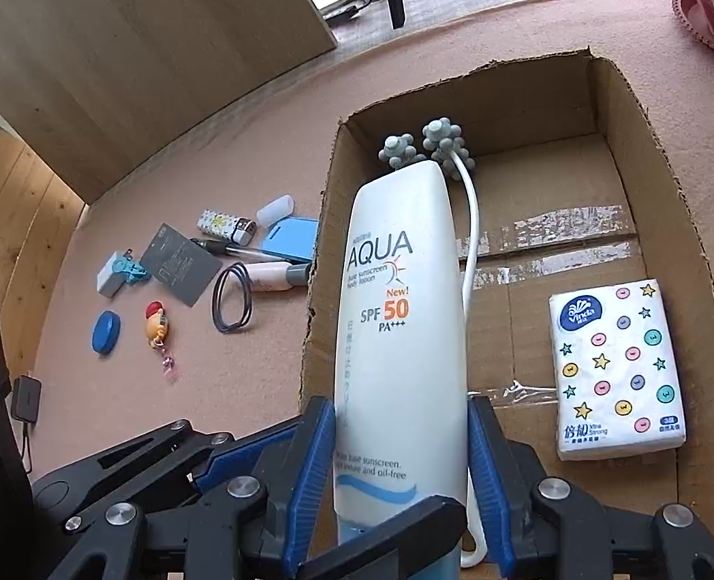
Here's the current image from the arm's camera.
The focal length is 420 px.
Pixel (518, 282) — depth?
21 cm
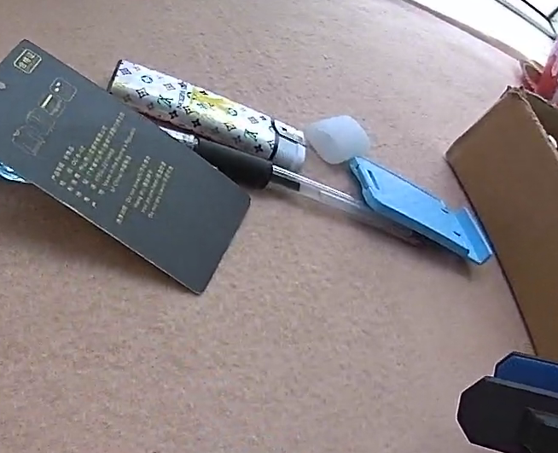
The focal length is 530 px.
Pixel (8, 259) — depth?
14 cm
